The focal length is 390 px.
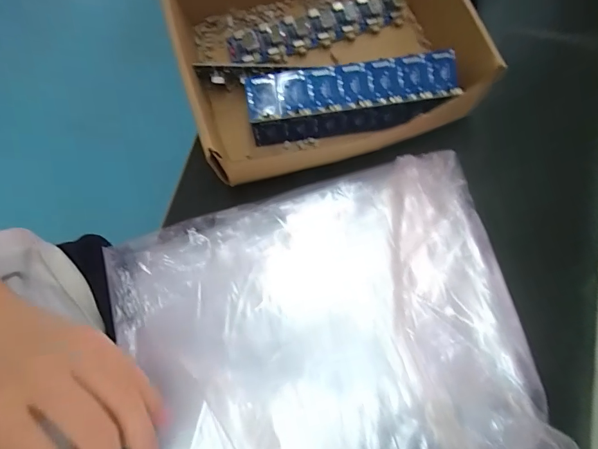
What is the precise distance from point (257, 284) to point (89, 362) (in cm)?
10.7

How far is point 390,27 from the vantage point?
0.320 m

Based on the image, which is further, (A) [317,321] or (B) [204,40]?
(B) [204,40]

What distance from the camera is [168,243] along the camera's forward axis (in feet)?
0.889

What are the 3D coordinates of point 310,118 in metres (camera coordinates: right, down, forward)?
(0.008, -0.073, 0.269)

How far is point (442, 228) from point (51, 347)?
237mm

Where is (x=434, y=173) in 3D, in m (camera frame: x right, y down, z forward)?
(0.094, -0.035, 0.267)

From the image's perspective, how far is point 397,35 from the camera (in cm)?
32.4

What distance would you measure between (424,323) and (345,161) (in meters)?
0.122

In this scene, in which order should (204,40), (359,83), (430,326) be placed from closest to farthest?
(430,326)
(359,83)
(204,40)

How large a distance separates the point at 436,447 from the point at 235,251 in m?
0.173

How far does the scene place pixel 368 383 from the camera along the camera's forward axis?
9.86 inches

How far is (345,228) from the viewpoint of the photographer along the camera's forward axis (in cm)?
27.1

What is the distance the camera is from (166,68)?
1179 millimetres

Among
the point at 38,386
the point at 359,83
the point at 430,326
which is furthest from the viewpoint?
the point at 359,83

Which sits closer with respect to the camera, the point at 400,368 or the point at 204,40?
the point at 400,368

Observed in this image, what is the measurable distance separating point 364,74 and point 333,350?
0.190 meters

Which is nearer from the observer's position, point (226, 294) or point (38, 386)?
point (38, 386)

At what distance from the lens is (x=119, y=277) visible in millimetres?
260

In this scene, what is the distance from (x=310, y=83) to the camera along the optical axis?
10.66 inches

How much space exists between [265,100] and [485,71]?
0.484 ft

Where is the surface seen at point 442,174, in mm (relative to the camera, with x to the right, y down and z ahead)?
(99, -35, 269)

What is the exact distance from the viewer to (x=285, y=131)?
27.9 cm
